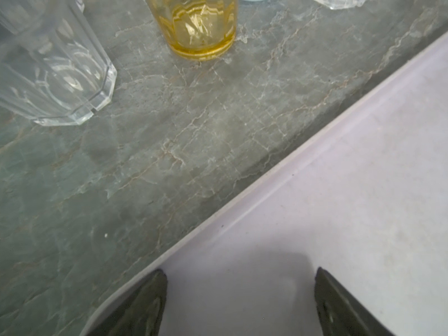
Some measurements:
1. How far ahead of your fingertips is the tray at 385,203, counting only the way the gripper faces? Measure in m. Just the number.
0.027
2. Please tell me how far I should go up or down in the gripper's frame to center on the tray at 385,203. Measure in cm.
up by 2.3
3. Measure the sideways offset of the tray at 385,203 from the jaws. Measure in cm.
right by 8.5
